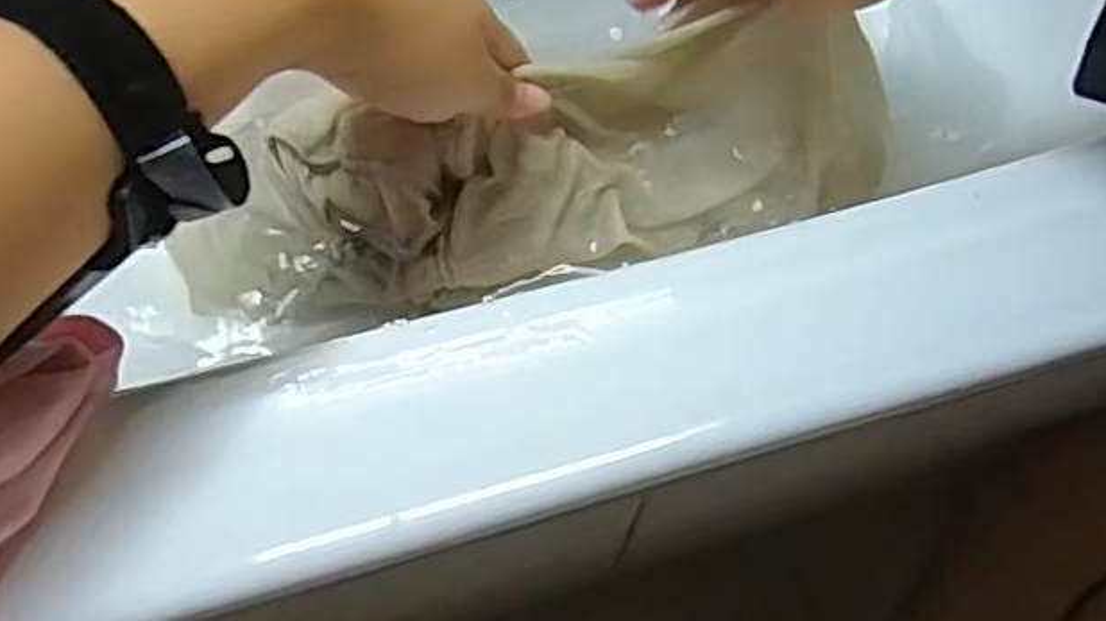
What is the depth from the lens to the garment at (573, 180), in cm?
41.0
